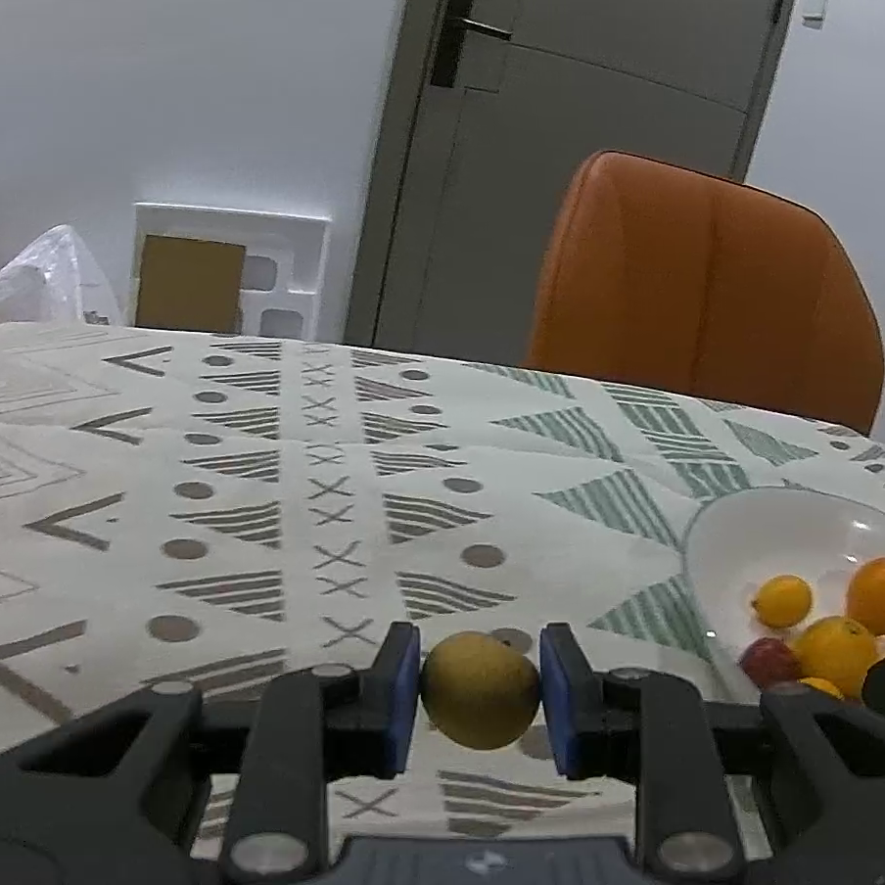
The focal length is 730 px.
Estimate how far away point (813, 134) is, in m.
1.382
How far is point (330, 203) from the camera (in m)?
1.559
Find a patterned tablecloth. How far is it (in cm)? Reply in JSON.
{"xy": [120, 520], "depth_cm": 28.0}
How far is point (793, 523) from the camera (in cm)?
34.9
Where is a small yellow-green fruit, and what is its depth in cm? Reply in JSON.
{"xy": [481, 691], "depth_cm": 12.5}
